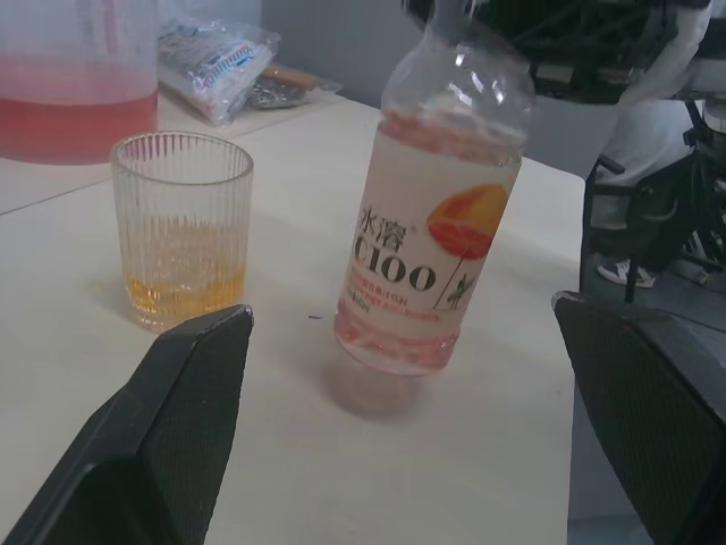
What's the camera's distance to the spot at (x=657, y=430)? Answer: 6.7 centimetres
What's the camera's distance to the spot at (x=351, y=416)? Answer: 22.7 centimetres
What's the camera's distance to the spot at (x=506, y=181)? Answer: 18.2 centimetres
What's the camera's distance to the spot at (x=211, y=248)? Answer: 22.9 centimetres
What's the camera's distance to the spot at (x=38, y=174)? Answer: 35.8 centimetres
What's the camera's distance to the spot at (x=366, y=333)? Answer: 21.7 centimetres
